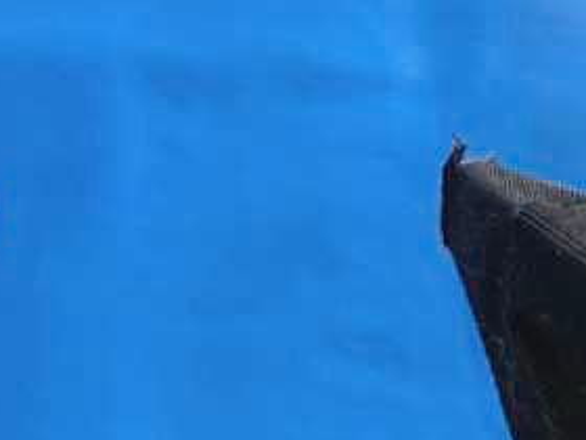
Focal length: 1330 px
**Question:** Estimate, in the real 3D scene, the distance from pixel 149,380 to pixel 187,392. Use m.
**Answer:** 0.011 m

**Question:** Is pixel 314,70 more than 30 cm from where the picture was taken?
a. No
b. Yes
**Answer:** b

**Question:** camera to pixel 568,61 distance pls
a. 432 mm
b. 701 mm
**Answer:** a

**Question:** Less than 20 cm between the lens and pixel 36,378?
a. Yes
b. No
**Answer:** b

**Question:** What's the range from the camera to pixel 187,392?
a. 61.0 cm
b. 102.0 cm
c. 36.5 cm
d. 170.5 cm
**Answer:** c

